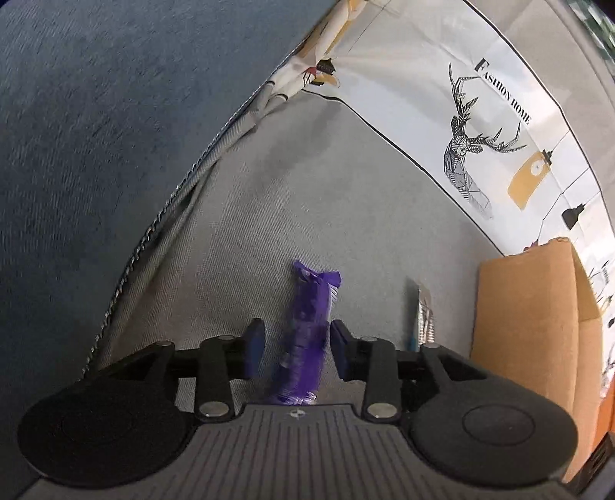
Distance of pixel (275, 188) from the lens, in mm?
~229 millimeters
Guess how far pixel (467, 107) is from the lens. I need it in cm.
~32.5 centimeters
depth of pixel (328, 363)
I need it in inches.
~8.1 inches
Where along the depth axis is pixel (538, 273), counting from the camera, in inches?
~9.2 inches
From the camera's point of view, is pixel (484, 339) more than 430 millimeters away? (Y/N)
N
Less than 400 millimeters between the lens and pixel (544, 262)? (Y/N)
Y
